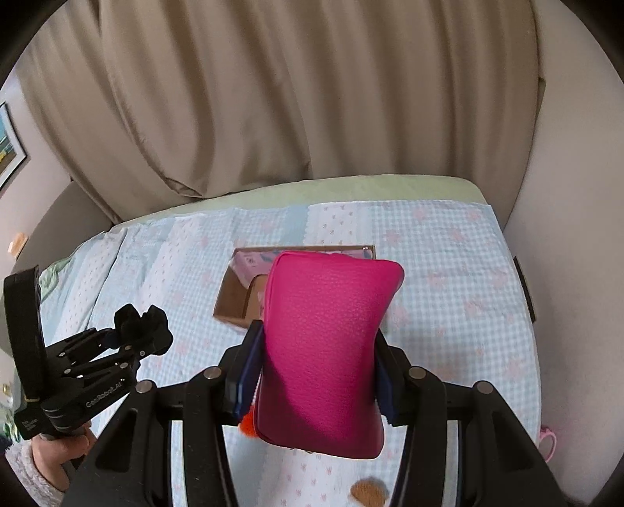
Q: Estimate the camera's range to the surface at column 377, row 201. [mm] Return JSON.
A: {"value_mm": 651}
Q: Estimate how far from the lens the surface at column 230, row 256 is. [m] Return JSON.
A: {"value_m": 0.667}
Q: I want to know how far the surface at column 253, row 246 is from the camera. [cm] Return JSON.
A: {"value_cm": 66.9}
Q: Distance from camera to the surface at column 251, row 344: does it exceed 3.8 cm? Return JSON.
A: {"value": true}
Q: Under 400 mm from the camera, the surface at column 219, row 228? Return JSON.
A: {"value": false}
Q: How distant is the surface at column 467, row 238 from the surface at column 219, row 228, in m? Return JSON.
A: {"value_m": 0.745}
